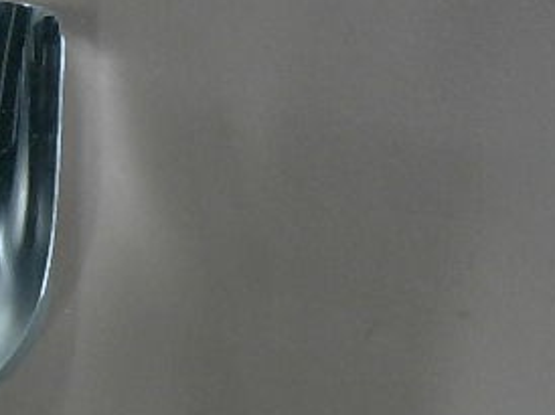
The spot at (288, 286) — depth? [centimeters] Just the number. 33.3
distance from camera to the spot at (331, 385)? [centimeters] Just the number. 33.0
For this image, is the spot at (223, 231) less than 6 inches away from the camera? no
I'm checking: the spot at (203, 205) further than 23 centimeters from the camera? yes
